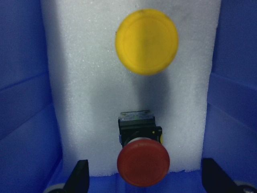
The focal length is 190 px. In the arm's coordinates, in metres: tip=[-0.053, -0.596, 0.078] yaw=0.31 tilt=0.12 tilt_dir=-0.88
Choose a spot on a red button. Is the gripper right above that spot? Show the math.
Red button: at (143, 162)
Where the gripper would land: (144, 164)
Gap right in the image ≈ -0.004 m
Gap up in the image ≈ 0.018 m
Image right, in the arm's axes = (cos(yaw), sin(yaw)) = (cos(0.31), sin(0.31)) = (0.952, 0.305)
Image up, in the arm's axes = (-sin(yaw), cos(yaw)) = (-0.305, 0.952)
Move = gap right * image right + gap up * image up = -0.004 * (0.952, 0.305) + 0.018 * (-0.305, 0.952) = (-0.009, 0.016) m
Goal = tip + move = (-0.053, -0.596) + (-0.009, 0.016) = (-0.062, -0.580) m
Length of the move = sqrt((-0.009)^2 + 0.016^2) = 0.018 m
Lined up (within 0.02 m)? 0.018 < 0.02, so yes
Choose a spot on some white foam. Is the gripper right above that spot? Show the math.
White foam: at (80, 101)
Where the gripper would land: (144, 164)
Gap right in the image ≈ -0.061 m
Gap up in the image ≈ 0.046 m
Image right, in the arm's axes = (cos(yaw), sin(yaw)) = (cos(0.31), sin(0.31)) = (0.952, 0.305)
Image up, in the arm's axes = (-sin(yaw), cos(yaw)) = (-0.305, 0.952)
Move = gap right * image right + gap up * image up = -0.061 * (0.952, 0.305) + 0.046 * (-0.305, 0.952) = (-0.072, 0.025) m
Goal = tip + move = (-0.053, -0.596) + (-0.072, 0.025) = (-0.125, -0.571) m
Length of the move = sqrt((-0.072)^2 + 0.025^2) = 0.076 m
Lined up (within 0.02 m)? 0.076 >= 0.02, so no
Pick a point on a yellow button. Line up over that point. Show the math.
Yellow button: at (146, 41)
Where the gripper would land: (144, 164)
Gap right in the image ≈ -0.001 m
Gap up in the image ≈ 0.099 m
Image right, in the arm's axes = (cos(yaw), sin(yaw)) = (cos(0.31), sin(0.31)) = (0.952, 0.305)
Image up, in the arm's axes = (-sin(yaw), cos(yaw)) = (-0.305, 0.952)
Move = gap right * image right + gap up * image up = -0.001 * (0.952, 0.305) + 0.099 * (-0.305, 0.952) = (-0.031, 0.094) m
Goal = tip + move = (-0.053, -0.596) + (-0.031, 0.094) = (-0.084, -0.502) m
Length of the move = sqrt((-0.031)^2 + 0.094^2) = 0.099 m
Lined up before moving (within 0.02 m)? 0.099 >= 0.02, so no
